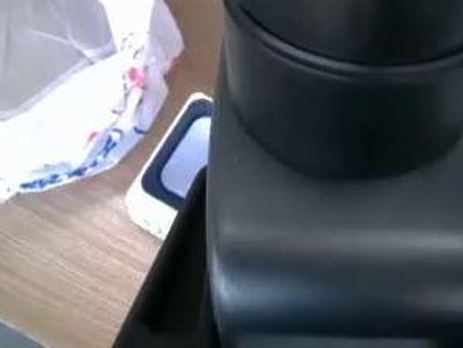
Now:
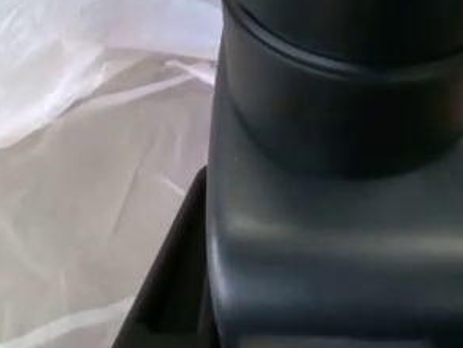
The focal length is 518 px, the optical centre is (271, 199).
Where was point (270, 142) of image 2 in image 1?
on the gripper
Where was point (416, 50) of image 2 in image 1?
on the gripper
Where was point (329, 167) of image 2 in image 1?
on the gripper
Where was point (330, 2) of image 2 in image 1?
on the gripper
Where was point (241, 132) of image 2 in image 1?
on the gripper
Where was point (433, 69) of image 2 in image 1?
on the gripper
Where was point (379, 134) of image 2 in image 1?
on the gripper
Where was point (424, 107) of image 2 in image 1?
on the gripper
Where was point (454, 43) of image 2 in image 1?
on the gripper
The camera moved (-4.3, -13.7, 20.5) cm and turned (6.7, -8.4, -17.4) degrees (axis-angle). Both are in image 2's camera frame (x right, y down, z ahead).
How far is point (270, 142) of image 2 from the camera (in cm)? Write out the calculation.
Match in image 1: it moves with the camera, so can't triangulate
Depth by eye: about 6.8 cm
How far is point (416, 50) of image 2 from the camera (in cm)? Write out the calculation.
Match in image 1: it moves with the camera, so can't triangulate
Depth by eye: about 5.3 cm
